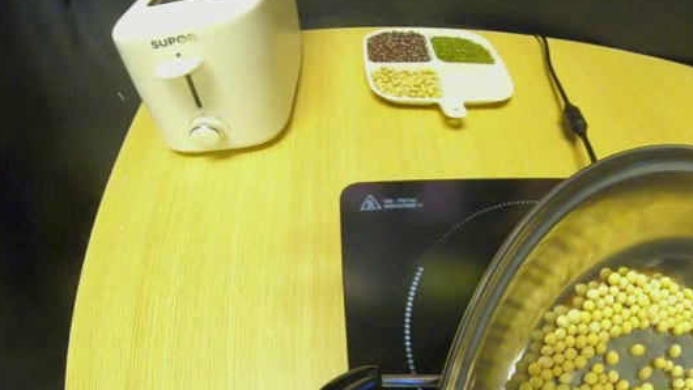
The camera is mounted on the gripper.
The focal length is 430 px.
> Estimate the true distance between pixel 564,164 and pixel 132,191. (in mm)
404 mm
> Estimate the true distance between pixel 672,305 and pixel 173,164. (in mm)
411 mm
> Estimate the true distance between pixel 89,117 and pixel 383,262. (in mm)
498 mm
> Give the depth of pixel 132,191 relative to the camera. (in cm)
35.6 cm
